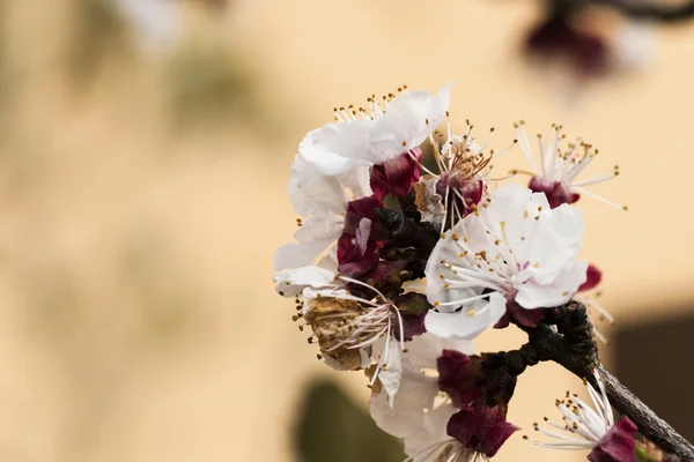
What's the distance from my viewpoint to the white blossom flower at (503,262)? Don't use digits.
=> Seven inches.
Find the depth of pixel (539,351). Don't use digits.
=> Seven inches.
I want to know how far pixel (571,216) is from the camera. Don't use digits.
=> Seven inches.
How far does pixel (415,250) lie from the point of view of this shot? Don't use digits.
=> Seven inches.
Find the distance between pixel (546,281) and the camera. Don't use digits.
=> Seven inches.
